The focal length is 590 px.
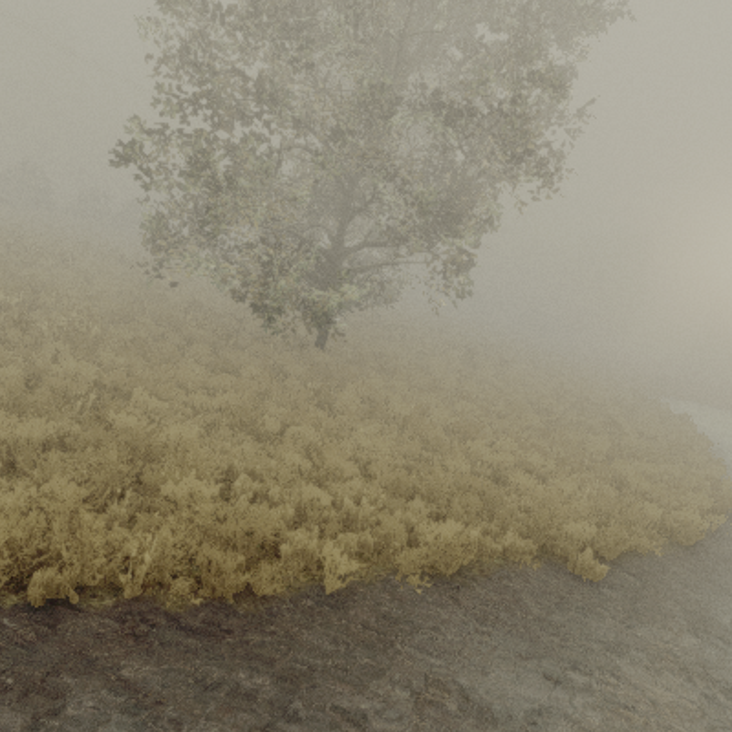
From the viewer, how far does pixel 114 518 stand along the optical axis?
715cm

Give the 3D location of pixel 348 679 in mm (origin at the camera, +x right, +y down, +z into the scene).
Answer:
(-144, 2954, 5382)

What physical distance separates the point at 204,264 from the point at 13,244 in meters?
10.4

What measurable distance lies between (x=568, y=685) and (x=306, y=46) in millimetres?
13091

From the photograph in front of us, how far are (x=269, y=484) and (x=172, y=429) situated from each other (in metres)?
1.70

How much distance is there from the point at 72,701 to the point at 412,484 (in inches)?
221

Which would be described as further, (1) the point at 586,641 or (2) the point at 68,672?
(1) the point at 586,641

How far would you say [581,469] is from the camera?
12841mm

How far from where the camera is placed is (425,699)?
529 centimetres

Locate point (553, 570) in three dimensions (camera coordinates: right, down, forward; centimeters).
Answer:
(288, 313, 845)

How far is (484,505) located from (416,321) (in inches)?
1140

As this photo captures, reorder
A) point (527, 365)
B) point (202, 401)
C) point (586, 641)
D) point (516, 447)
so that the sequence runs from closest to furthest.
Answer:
point (586, 641) < point (202, 401) < point (516, 447) < point (527, 365)

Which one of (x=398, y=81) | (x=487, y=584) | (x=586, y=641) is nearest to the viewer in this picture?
(x=586, y=641)

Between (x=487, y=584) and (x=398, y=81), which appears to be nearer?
(x=487, y=584)

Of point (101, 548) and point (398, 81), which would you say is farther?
point (398, 81)

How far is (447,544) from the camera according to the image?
25.3 ft

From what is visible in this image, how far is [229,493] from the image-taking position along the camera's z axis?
8.63 meters

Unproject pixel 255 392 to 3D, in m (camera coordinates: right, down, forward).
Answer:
(-2.17, 0.59, 12.36)

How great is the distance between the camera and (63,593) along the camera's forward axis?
5.76 m

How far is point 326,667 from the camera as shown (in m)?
5.49
